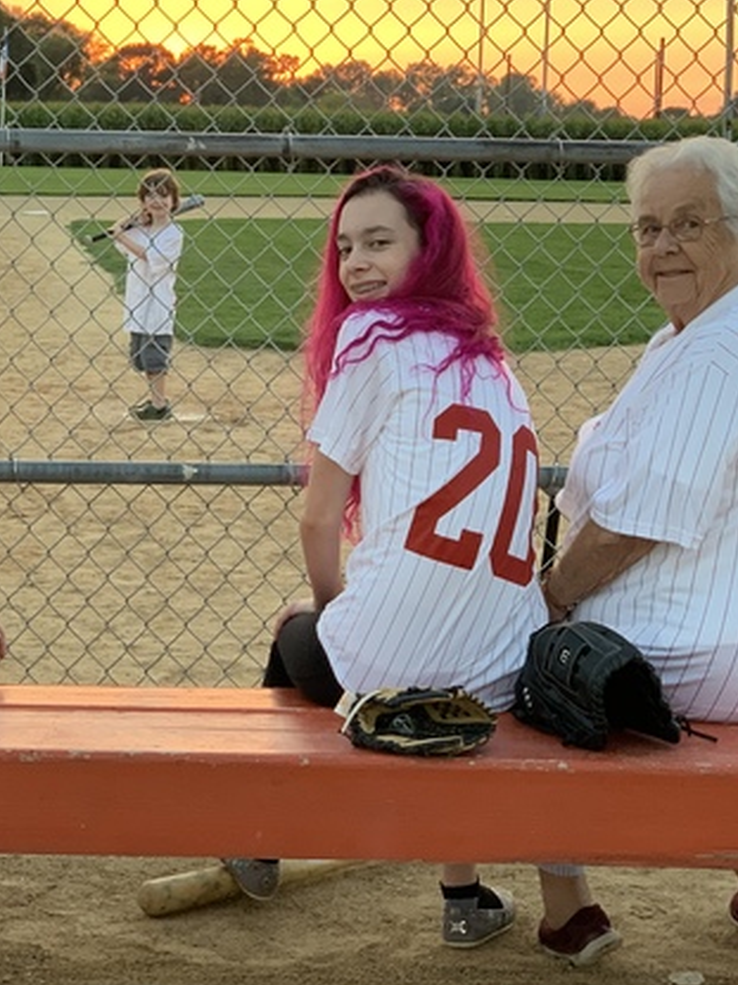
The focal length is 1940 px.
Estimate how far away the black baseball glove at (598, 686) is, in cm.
321.1
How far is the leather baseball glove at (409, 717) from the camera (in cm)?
320.1
